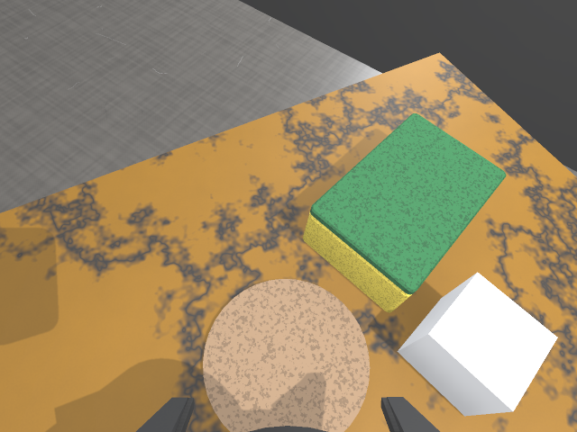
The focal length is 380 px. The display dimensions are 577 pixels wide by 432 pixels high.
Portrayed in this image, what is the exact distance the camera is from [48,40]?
315 millimetres

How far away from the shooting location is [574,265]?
254mm

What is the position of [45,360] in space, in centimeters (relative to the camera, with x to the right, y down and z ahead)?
(-12.5, 7.4, 19.7)

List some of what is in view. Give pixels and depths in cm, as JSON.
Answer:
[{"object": "coaster", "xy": [286, 359], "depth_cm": 20.4}, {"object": "cube", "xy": [479, 348], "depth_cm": 17.5}, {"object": "sponge", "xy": [400, 210], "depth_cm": 21.5}]

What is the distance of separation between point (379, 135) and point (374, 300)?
13.3 centimetres

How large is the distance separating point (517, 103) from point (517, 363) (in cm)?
50.0

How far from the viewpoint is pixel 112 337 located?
0.205 m

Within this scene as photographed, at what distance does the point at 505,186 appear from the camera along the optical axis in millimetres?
282

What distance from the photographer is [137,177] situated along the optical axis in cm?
25.7

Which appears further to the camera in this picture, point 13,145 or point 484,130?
point 484,130

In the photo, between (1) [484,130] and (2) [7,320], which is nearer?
(2) [7,320]

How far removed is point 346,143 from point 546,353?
17.9 cm

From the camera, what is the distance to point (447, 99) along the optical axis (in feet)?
1.060

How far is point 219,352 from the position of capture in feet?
0.664

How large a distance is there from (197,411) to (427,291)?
0.482 feet

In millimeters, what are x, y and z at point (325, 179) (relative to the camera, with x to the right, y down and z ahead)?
(26, -26, 270)

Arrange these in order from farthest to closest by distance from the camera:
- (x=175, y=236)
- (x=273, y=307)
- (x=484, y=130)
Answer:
(x=484, y=130) → (x=175, y=236) → (x=273, y=307)

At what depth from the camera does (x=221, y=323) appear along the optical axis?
210 millimetres
